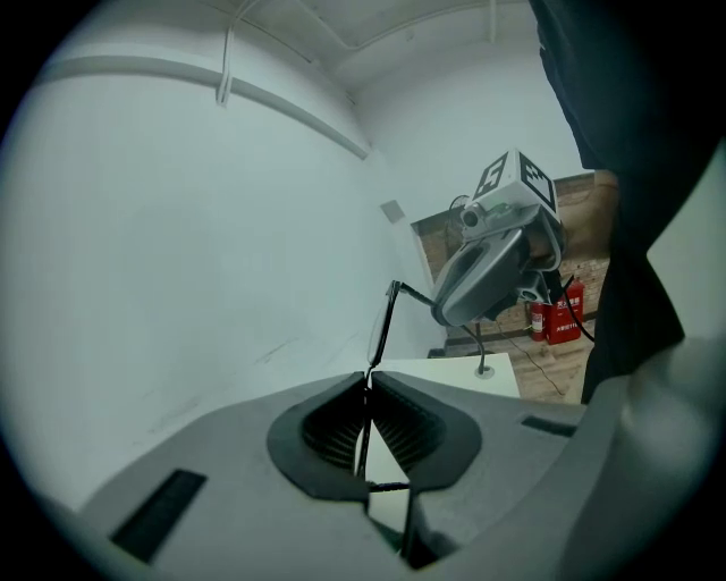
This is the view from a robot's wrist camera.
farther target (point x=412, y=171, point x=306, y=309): point x=412, y=171
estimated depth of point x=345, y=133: 102cm
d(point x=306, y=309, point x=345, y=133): 133cm
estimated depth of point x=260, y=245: 48cm
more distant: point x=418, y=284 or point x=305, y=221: point x=418, y=284
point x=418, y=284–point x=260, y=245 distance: 137cm
